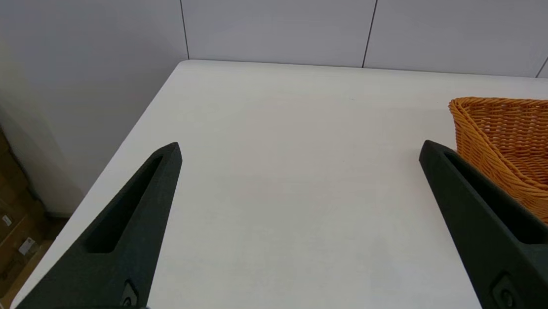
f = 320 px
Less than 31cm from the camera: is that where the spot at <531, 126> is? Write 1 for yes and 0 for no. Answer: 0
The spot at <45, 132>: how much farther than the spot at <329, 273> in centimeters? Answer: roughly 54.0cm
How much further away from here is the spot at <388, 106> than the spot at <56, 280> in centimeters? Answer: roughly 52.3cm
